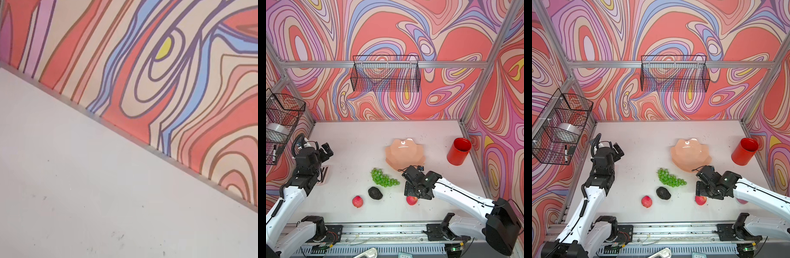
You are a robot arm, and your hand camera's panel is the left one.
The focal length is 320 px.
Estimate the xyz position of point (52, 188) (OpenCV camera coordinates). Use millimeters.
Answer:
(-100, 73, 405)

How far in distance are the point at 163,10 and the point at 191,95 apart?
12.6 cm

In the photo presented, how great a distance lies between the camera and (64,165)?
44.3cm

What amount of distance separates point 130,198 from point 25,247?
17.4 centimetres

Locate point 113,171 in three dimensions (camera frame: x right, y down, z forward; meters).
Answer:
(-0.025, 0.061, 0.480)

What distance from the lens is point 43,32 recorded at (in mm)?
534

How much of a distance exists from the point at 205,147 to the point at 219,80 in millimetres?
109

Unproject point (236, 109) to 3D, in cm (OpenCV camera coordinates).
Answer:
(15.3, -2.3, 54.1)

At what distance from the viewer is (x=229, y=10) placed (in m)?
0.486

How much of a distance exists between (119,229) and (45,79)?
293 mm

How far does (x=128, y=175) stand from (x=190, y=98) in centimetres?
15.2

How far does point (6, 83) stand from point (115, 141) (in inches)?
7.79

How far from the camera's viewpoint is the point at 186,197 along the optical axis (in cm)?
51.2

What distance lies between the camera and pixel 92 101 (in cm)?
57.5

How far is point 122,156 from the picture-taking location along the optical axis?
51.2 cm

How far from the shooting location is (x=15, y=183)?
0.383 meters

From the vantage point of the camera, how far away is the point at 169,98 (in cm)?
55.0

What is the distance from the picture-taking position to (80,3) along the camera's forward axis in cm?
50.7
